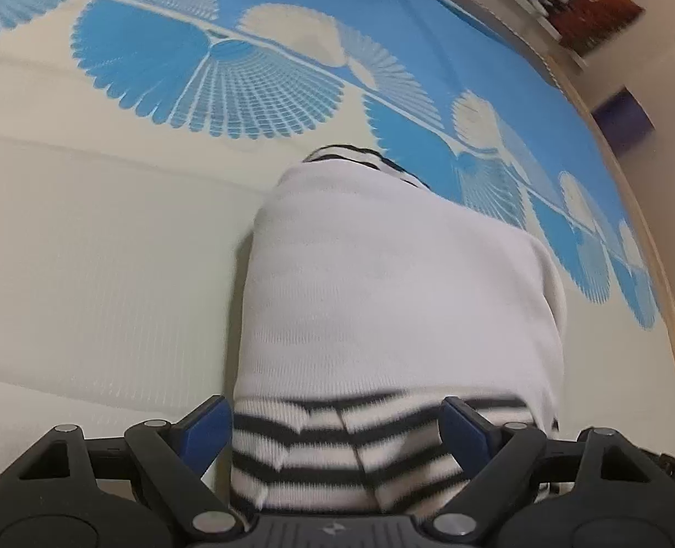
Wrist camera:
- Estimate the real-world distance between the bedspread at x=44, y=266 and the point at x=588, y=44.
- About 177.5 cm.
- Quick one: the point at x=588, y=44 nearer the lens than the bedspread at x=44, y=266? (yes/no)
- No.
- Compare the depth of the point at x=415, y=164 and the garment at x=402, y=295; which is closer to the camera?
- The garment at x=402, y=295.
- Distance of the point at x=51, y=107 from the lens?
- About 22.3 cm.
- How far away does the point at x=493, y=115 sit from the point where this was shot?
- About 62.7 cm.
